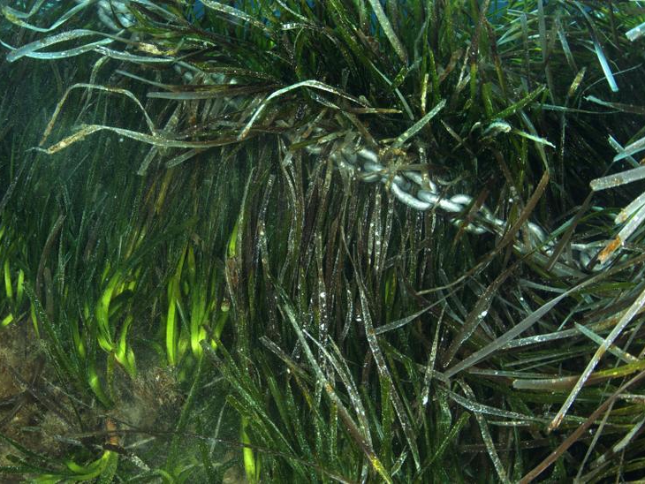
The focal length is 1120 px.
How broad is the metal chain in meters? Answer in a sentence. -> That'd be about 0.04 meters.
